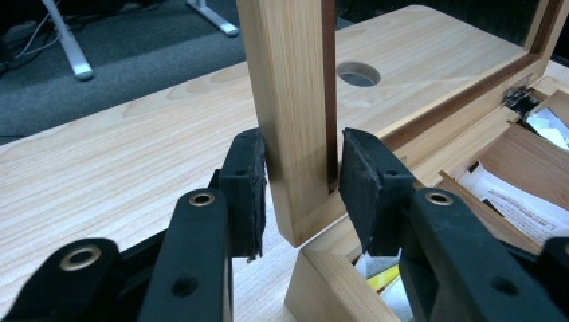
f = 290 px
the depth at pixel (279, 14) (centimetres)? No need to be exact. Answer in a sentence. Seen from the camera, pixel (279, 14) lies at a depth of 7 cm.
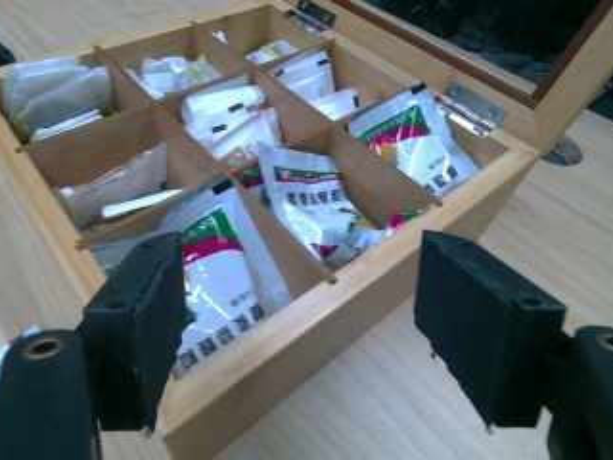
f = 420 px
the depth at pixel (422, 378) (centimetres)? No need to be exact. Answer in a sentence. Seen from the camera, pixel (422, 378) lies at a depth of 22 cm.
